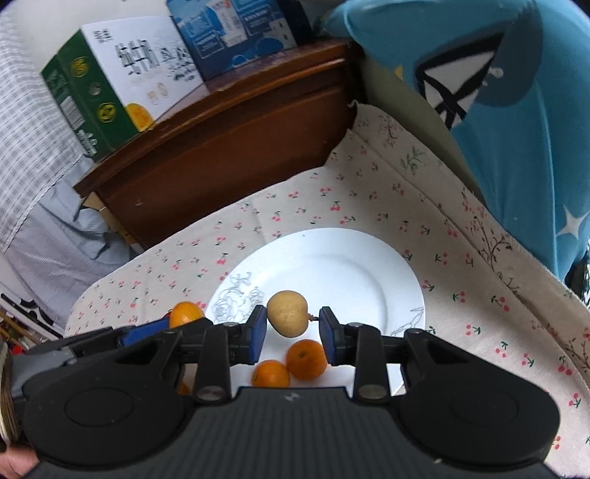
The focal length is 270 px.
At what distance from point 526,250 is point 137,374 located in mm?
199

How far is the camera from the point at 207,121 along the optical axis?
0.333 meters

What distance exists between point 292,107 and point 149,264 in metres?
0.316

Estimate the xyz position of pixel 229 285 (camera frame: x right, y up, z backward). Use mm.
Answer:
(-67, -41, -287)

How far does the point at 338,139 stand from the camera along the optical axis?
0.374 m

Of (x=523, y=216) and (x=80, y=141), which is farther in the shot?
(x=80, y=141)

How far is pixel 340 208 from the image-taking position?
32.5 centimetres

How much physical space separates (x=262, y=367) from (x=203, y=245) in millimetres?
225

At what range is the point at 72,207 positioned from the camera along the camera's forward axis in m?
0.507

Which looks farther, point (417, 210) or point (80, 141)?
point (80, 141)

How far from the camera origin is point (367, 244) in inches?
10.13

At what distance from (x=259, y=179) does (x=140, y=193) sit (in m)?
0.201

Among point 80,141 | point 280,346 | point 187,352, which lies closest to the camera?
point 187,352

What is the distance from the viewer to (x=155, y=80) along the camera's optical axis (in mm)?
359

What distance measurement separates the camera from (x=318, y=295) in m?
0.250

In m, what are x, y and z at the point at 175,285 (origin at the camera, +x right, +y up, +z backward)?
(-0.152, -0.051, -0.337)

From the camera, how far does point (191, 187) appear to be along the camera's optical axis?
40.6 centimetres

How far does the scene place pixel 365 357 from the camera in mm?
74

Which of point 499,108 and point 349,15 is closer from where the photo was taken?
point 499,108

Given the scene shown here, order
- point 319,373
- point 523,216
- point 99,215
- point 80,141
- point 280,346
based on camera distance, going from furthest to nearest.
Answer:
1. point 99,215
2. point 80,141
3. point 280,346
4. point 319,373
5. point 523,216

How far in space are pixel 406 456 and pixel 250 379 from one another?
199 millimetres

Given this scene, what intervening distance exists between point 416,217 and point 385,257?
2.24 inches

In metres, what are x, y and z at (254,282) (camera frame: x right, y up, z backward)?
(-0.038, -0.037, -0.285)
